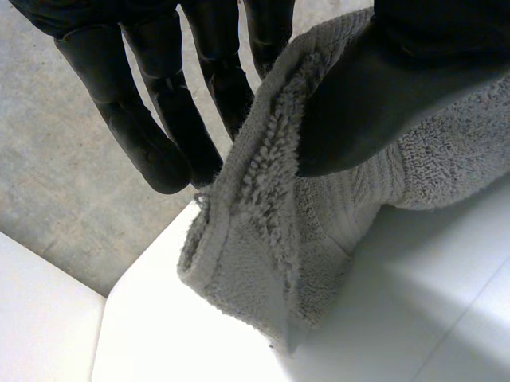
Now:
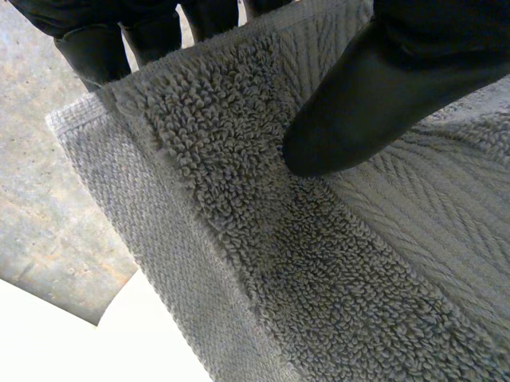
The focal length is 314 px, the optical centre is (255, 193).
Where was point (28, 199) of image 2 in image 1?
[57, 184]
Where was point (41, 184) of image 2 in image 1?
[68, 172]
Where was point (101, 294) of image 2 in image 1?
[111, 271]
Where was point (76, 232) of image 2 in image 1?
[94, 215]
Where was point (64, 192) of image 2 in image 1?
[87, 180]
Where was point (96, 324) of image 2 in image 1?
[106, 296]
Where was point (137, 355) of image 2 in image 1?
[145, 307]
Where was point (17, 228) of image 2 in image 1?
[46, 209]
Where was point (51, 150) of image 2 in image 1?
[79, 144]
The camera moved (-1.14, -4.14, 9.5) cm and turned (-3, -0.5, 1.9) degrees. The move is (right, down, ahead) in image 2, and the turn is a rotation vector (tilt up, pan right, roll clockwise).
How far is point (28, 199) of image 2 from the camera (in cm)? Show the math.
Same point in image 1: (57, 184)
Lens distortion: small
Without the rotation = (57, 184) rotated by (3, 0.5, -1.9) degrees = (60, 174)
Disparity in x = 60 - 28 = 32 px
Pixels from centre = 60 - 255 = -195 px
Depth = (focal length * move right - pixels from centre * move ahead) / disparity = (314 * (-1.14) - (-195) * 9.5) / 32 = (-357.96 - (-1852.5)) / 32 = 1494.54 / 32 = 46.7 cm
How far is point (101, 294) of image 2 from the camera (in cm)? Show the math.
Same point in image 1: (111, 271)
Lens distortion: small
Without the rotation = (111, 271) rotated by (3, 0.5, -1.9) degrees = (118, 258)
Disparity in y = 258 - 294 = -36 px
Pixels from centre = 258 - 193 = 65 px
Depth = (focal length * move down - pixels from centre * move ahead) / disparity = (314 * (-4.14) - 65 * 9.5) / (-36) = (-1299.96 - 617.5) / (-36) = -1917.46 / (-36) = 53.3 cm
